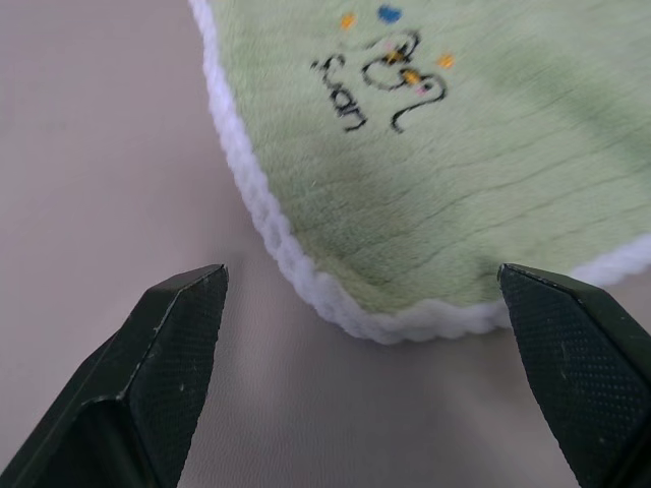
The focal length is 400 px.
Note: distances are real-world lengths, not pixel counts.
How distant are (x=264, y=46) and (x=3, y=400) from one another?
0.139m

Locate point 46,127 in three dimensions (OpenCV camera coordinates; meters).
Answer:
(-0.105, -0.045, 0.150)

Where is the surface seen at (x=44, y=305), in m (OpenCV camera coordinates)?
(-0.084, 0.018, 0.119)

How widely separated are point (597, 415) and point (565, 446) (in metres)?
0.013

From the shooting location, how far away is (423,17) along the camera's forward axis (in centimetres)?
16.1

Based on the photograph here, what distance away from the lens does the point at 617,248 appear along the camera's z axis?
0.114 meters

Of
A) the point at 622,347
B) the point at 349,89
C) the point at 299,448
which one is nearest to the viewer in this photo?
the point at 622,347

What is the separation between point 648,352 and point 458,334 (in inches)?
1.99

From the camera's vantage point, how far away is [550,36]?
14.7 cm

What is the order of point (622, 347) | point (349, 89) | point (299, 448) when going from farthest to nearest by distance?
point (349, 89), point (299, 448), point (622, 347)

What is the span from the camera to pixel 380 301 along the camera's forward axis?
106 mm

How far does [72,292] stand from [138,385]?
78mm

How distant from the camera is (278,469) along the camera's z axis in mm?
98

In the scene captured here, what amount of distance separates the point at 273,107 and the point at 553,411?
0.117m

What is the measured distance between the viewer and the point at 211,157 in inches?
5.57

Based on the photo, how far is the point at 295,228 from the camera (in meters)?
0.115

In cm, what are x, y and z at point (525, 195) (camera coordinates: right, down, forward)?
(6.1, -1.5, 12.1)

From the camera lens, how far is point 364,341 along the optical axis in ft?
0.364

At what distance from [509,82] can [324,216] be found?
0.287 ft

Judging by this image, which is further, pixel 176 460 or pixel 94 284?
pixel 94 284

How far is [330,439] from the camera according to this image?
10.1cm

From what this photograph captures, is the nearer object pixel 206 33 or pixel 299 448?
pixel 299 448

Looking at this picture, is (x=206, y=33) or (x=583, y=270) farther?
(x=206, y=33)
